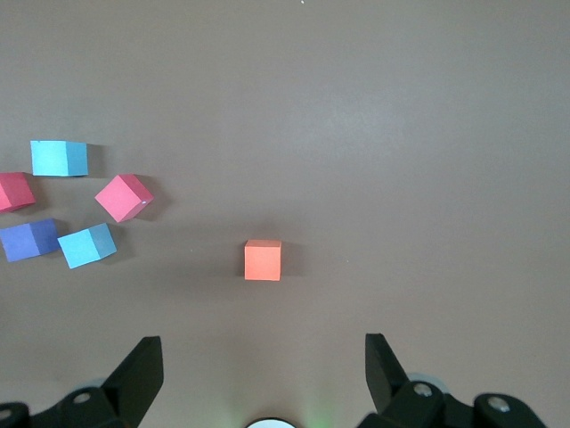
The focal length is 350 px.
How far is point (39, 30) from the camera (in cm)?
60.7
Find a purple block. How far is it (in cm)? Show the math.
Pixel: (30, 240)
Edges: (26, 224), (33, 256)
Span in pixels = sqrt((33 - 26)^2 + (256 - 224)^2) = 33 px
Actual span ≈ 5.8 cm
Depth = focal length * actual span / span in pixels = 350 * 5.8 / 33 = 61.5 cm
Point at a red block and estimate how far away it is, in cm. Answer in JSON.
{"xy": [16, 195], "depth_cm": 61.0}
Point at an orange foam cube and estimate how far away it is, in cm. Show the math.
Pixel: (262, 251)
Edges: (263, 240), (263, 279)
Span in pixels = 279 - 240 = 39 px
Actual span ≈ 7.0 cm
Depth = focal length * actual span / span in pixels = 350 * 7.0 / 39 = 62.8 cm
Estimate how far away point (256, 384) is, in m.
0.699
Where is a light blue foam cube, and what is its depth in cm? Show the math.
Pixel: (87, 245)
Edges: (82, 230), (92, 261)
Span in pixels = sqrt((92 - 82)^2 + (261 - 230)^2) = 33 px
Actual span ≈ 5.7 cm
Depth = focal length * actual span / span in pixels = 350 * 5.7 / 33 = 60.5 cm
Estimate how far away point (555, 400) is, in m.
0.689
